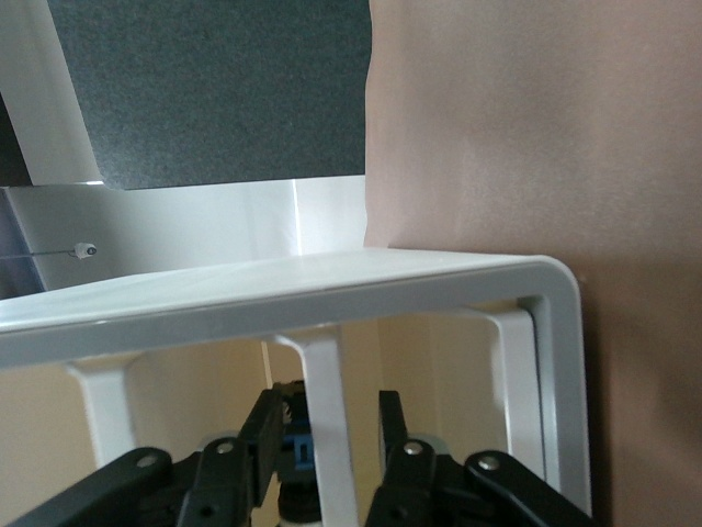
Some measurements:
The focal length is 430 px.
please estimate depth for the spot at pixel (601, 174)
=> 13.7 centimeters from the camera.
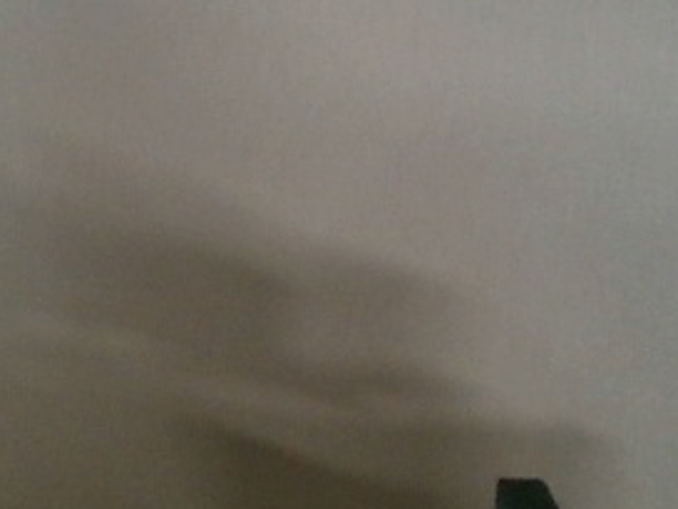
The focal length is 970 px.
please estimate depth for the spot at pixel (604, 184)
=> 18.8 centimeters from the camera.
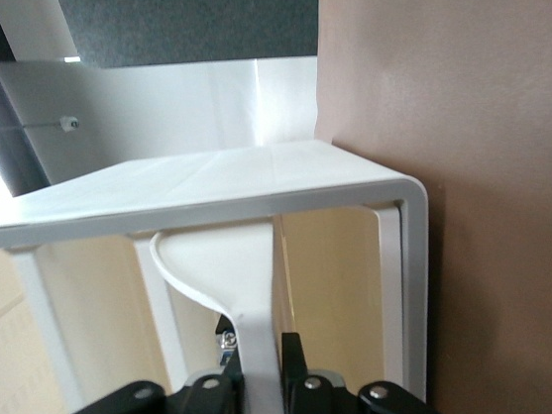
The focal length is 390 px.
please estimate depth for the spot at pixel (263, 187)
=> 21.3 centimeters from the camera.
